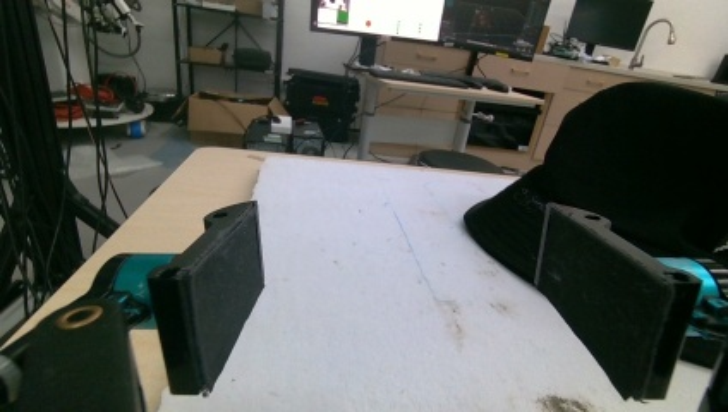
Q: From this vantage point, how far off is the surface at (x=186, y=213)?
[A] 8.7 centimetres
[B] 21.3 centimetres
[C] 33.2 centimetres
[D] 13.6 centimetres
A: [C] 33.2 centimetres
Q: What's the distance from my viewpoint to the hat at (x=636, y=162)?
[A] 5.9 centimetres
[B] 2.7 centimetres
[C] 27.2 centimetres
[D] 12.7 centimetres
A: [C] 27.2 centimetres
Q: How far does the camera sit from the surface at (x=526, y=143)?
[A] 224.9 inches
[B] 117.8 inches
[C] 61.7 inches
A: [B] 117.8 inches
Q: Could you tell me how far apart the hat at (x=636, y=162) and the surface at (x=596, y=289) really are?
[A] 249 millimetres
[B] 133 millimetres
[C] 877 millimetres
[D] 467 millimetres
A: [A] 249 millimetres
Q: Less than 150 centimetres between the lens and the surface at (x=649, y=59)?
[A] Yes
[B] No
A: [B] No
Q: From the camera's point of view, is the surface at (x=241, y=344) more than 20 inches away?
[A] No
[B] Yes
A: [A] No
